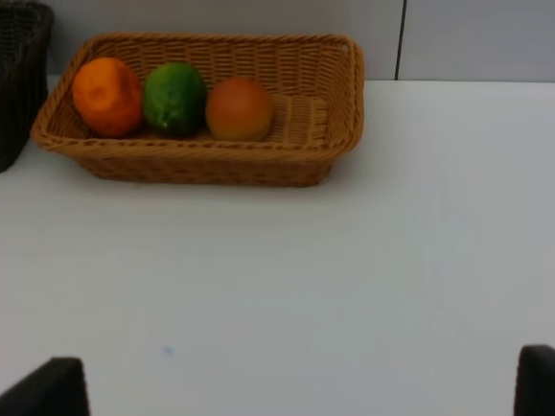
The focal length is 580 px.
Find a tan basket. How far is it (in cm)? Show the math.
Location: (217, 168)
Edge pixels: (41, 107), (363, 111)
Size in the image = sqrt((363 - 41)^2 + (111 - 107)^2) = 322 px
Actual size ≈ 29.1 cm
Distance from the camera = focal length * actual size / size in the image = 580 * 29.1 / 322 = 52.4 cm
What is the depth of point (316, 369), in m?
0.42
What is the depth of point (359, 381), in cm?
41.5
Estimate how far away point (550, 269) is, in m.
0.48
